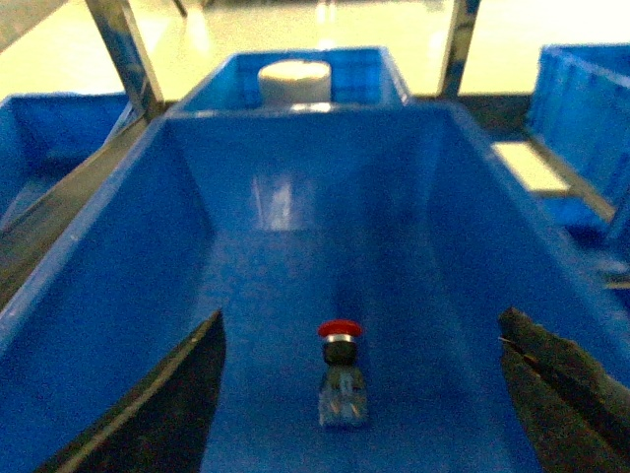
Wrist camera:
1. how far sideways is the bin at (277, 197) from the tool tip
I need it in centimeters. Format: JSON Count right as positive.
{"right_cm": -6.9}
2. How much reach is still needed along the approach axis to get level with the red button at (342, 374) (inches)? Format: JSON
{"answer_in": 6.8}
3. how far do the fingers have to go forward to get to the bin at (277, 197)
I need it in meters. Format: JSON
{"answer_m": 0.416}
